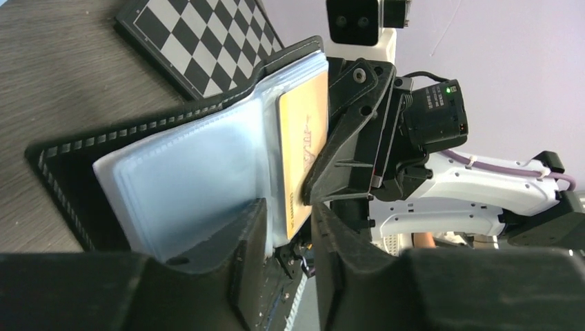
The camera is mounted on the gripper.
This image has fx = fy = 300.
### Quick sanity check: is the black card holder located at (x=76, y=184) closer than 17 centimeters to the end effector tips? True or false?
True.

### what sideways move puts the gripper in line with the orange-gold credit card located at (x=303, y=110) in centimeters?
0.9 centimeters right, approximately.

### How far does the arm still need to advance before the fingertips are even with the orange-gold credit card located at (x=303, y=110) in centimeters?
3.8 centimeters ahead.

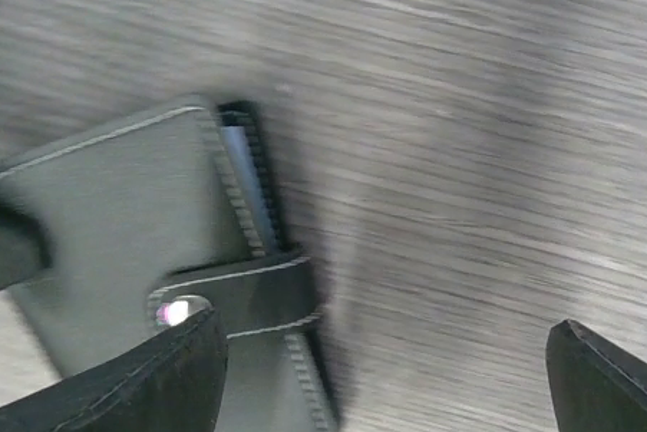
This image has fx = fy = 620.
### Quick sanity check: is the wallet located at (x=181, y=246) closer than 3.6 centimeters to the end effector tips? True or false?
False.

